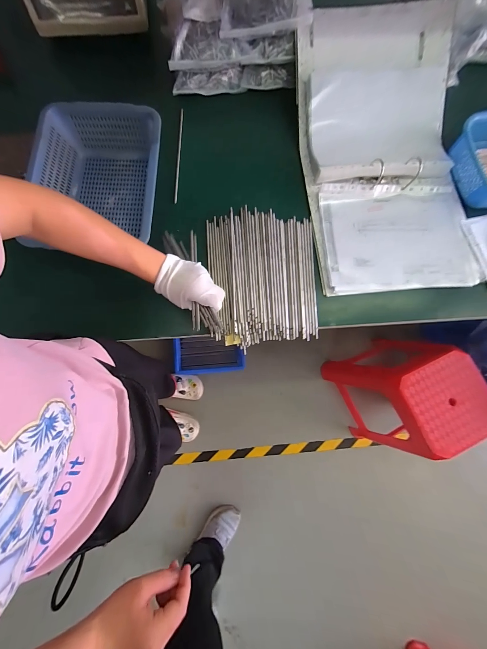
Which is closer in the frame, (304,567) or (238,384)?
(238,384)

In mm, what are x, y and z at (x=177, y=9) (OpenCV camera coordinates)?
(-141, -668, 473)

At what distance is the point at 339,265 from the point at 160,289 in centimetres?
36.3

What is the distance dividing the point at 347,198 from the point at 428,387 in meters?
0.624

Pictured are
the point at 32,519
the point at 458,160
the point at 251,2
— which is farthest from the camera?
the point at 458,160

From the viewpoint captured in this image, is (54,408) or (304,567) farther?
(304,567)

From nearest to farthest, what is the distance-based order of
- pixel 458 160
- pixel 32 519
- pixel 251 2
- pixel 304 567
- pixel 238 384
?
pixel 32 519, pixel 251 2, pixel 458 160, pixel 238 384, pixel 304 567

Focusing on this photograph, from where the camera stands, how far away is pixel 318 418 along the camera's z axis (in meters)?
1.135

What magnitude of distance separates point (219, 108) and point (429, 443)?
1078mm

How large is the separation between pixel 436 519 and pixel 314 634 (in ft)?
2.322

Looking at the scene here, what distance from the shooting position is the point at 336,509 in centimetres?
149.2

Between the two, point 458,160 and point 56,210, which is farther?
point 458,160

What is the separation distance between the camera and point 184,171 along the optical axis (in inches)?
26.36

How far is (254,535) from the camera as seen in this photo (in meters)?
1.459

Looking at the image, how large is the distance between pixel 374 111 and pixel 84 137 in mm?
610

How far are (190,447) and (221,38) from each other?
130.3 cm

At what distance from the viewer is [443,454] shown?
807 millimetres

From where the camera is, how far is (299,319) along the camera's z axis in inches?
20.44

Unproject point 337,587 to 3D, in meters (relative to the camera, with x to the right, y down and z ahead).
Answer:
(0.401, 1.152, 1.272)

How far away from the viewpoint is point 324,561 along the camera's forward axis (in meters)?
1.359

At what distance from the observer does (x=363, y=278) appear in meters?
0.534

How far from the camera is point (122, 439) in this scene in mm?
354

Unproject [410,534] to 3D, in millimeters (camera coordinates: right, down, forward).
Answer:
(746, 940, 1317)
